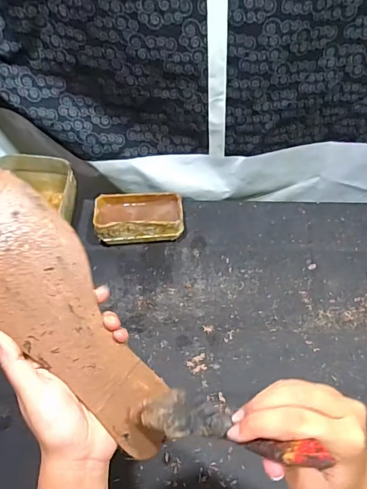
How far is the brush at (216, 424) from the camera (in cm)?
26.7
